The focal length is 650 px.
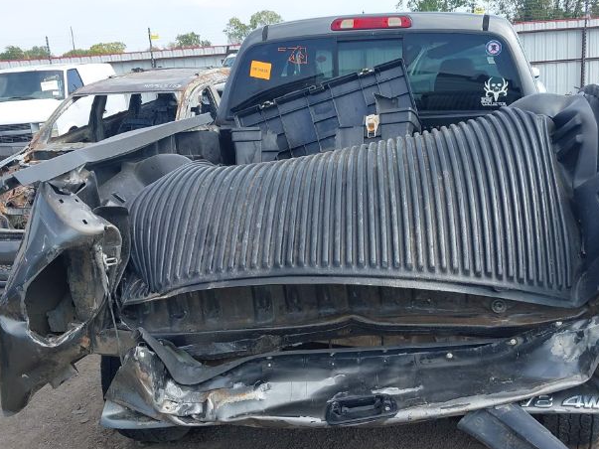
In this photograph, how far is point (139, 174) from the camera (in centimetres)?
319

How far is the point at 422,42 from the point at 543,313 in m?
2.22

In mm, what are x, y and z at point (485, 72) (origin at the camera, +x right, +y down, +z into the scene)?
(1125, -923, 3865)

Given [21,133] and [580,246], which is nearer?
[580,246]

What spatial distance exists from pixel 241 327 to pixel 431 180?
911 millimetres

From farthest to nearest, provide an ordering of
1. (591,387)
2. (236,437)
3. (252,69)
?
(252,69) → (236,437) → (591,387)

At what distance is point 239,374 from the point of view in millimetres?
2435

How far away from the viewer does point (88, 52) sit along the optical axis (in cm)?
2446

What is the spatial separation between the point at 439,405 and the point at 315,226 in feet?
2.51

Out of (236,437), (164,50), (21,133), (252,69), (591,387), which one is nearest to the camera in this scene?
(591,387)

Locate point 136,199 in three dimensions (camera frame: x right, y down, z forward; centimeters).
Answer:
(-70, -11, 282)

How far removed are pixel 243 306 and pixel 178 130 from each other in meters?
1.55

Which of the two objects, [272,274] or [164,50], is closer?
[272,274]

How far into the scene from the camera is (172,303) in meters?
2.56

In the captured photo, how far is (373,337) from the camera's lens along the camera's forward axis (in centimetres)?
253

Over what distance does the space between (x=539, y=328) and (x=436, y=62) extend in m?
2.15

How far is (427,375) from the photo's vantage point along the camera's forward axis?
232 cm

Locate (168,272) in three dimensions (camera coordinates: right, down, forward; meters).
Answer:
(-0.49, 0.18, 2.46)

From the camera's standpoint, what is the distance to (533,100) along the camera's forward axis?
2.88 meters

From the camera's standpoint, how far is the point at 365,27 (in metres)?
4.00

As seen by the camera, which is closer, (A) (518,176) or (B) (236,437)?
(A) (518,176)

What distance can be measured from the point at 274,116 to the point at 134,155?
1.00 m

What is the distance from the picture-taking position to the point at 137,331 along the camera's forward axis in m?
2.52
